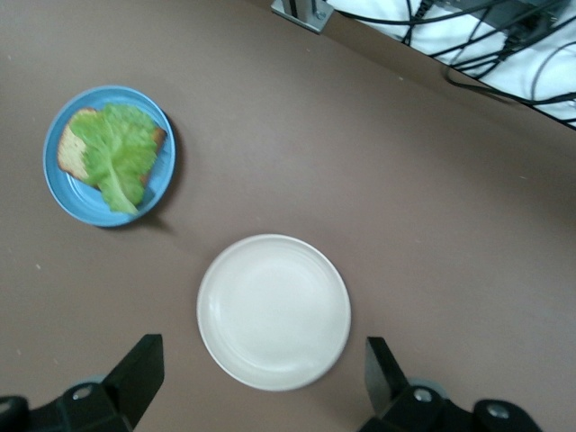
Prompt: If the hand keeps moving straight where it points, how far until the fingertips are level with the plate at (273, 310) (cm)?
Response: 29.2 centimeters

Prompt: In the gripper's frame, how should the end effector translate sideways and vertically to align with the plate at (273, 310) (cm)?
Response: left: 1.0 centimeters / down: 10.0 centimeters

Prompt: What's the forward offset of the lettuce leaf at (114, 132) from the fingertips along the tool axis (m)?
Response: 0.320 meters

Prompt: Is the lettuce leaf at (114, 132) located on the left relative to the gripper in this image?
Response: yes

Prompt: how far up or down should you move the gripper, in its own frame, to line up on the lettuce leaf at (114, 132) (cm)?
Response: up: 13.8 centimeters

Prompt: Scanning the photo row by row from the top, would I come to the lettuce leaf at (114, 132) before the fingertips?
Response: yes

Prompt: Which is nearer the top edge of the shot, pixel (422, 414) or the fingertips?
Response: the fingertips

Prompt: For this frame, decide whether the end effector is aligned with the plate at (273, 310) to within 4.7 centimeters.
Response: no

